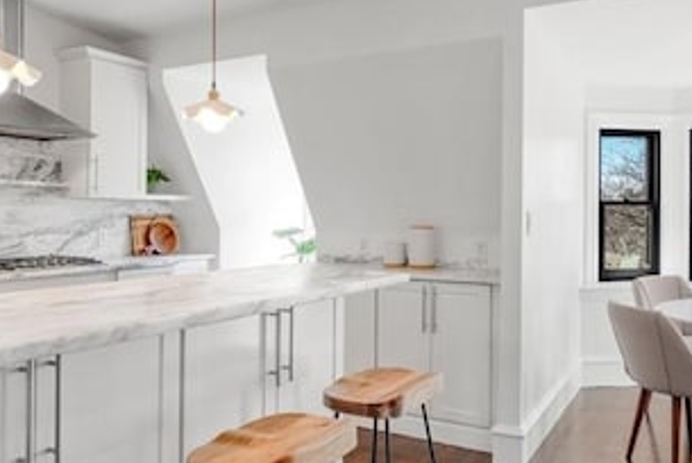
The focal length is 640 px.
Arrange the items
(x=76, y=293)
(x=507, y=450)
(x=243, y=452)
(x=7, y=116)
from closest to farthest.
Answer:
(x=243, y=452) → (x=76, y=293) → (x=507, y=450) → (x=7, y=116)

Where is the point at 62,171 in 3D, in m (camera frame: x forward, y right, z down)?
(4.74, -2.03, -0.44)

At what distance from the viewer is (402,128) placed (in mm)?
3759

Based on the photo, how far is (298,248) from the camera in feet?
17.4

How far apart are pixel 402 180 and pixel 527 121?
869 millimetres

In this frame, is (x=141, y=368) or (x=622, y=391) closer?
(x=141, y=368)

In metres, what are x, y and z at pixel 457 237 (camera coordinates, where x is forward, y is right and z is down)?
(3.69, 0.65, 0.03)

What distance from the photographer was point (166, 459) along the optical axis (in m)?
1.69

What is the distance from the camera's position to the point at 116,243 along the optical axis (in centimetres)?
512

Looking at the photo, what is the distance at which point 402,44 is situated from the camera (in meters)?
3.67

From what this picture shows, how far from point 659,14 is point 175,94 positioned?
3.38 meters

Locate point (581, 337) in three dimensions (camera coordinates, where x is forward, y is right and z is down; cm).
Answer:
(485, 182, 81)

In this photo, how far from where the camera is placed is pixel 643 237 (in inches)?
195

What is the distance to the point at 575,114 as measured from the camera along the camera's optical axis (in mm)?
4514

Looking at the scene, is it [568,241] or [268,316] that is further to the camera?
[568,241]

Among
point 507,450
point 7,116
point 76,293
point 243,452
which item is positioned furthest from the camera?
point 7,116

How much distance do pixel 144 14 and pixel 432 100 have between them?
2.20 m

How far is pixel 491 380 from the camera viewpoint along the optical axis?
3.41 meters

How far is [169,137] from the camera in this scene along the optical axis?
16.5ft

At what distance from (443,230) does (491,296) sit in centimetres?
53

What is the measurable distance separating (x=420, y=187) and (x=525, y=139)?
0.74 m

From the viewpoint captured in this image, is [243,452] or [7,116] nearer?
[243,452]

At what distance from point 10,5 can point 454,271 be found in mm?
3401
